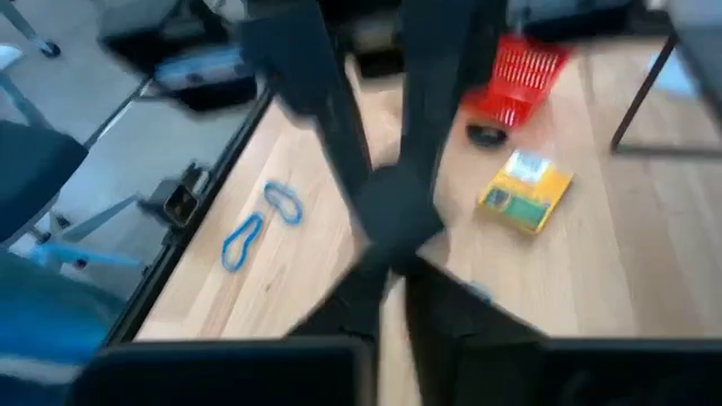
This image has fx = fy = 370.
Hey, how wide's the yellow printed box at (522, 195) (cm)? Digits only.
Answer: 7.2
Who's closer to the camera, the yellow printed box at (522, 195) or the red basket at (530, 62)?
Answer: yellow printed box
